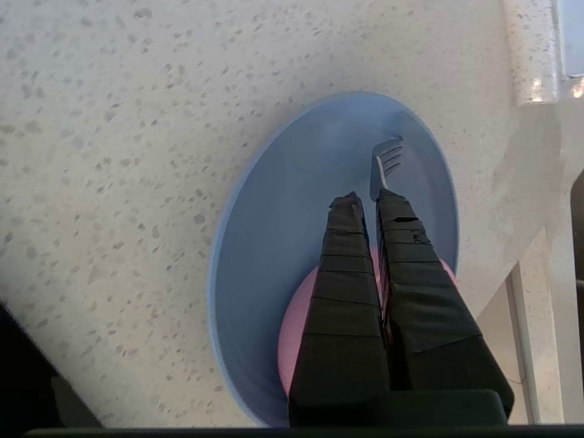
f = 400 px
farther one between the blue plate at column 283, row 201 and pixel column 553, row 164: pixel column 553, row 164
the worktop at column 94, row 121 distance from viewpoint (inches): 6.3
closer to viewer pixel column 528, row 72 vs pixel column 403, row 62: pixel column 403, row 62
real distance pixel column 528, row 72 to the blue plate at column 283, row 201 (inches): 11.8
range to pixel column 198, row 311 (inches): 7.6
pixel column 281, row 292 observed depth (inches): 8.2
